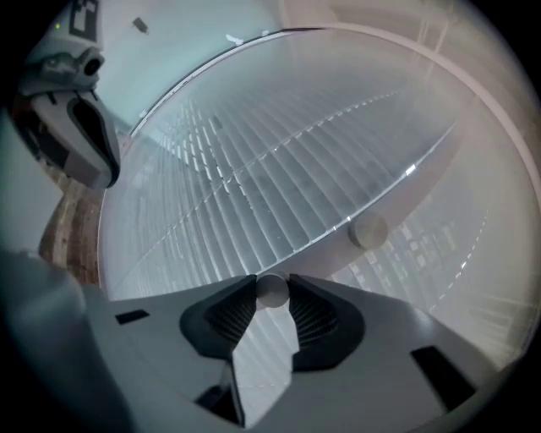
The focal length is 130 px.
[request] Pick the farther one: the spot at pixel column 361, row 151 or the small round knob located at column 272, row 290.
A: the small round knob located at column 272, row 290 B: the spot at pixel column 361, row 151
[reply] B
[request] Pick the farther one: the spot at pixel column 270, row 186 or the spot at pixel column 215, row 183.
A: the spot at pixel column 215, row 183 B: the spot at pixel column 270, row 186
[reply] A
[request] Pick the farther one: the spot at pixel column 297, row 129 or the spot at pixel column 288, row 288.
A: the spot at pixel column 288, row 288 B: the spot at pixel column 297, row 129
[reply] B
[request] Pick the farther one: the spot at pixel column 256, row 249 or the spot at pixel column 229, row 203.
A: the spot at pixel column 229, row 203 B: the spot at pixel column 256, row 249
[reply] A
